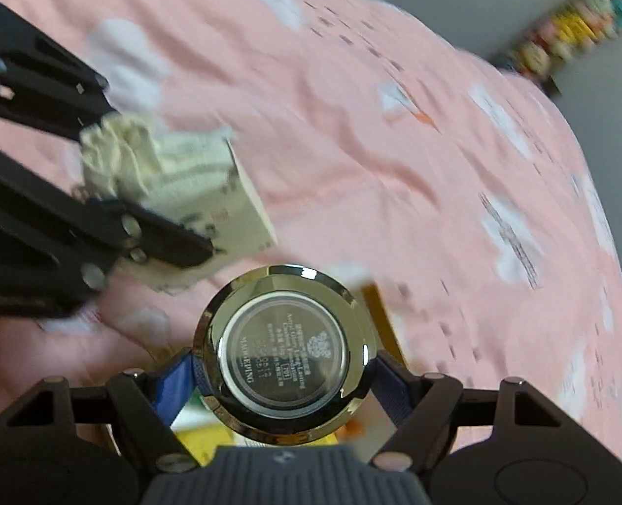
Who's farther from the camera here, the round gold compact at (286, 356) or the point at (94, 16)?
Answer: The point at (94, 16).
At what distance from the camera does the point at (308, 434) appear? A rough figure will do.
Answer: About 12 cm.
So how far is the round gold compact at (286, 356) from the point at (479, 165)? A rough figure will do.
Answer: About 58 cm.
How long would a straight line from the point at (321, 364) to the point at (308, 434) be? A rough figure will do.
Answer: About 3 cm.
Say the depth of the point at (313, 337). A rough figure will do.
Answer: About 13 cm.
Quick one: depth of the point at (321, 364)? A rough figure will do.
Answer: About 13 cm.
